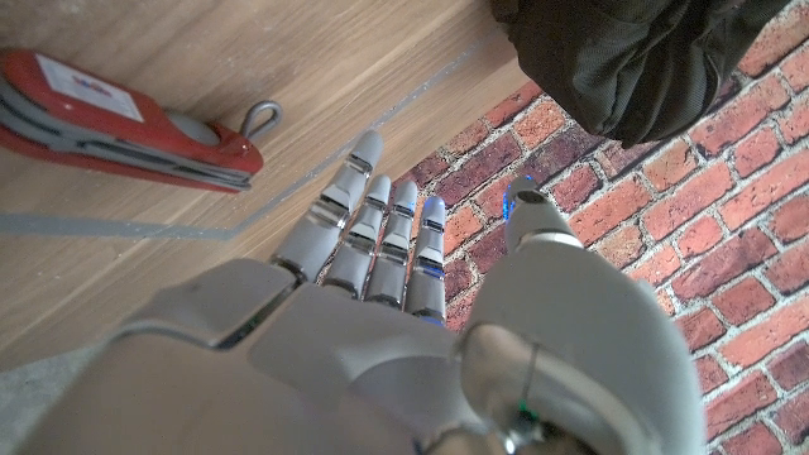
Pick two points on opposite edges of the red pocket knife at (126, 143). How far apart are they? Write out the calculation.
Actual size ≈ 3.6 cm
Opposite edges: (120, 174), (137, 93)
Apparent size = √((137 − 120)² + (174 − 93)²) = 83 px
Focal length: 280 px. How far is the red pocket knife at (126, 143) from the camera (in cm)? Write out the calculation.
Distance = focal length × actual size ÷ apparent size = 280 × 3.6 ÷ 83 = 12.1 cm
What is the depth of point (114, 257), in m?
0.230
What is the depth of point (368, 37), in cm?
20.1
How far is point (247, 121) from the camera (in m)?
0.194
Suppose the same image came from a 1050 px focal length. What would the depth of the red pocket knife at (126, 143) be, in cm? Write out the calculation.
Distance = focal length × actual size ÷ apparent size = 1050 × 3.6 ÷ 83 = 45.5 cm
